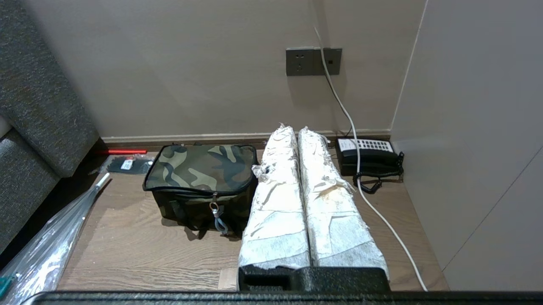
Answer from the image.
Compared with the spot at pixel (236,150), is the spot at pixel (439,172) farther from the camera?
no
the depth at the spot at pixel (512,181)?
Maybe 19.6 inches.
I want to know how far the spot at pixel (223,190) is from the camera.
Approximately 29.6 inches.
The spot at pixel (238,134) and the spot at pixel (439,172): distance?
I get 27.1 inches.
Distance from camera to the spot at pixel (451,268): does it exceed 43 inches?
no
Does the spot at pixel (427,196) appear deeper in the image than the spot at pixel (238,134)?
no
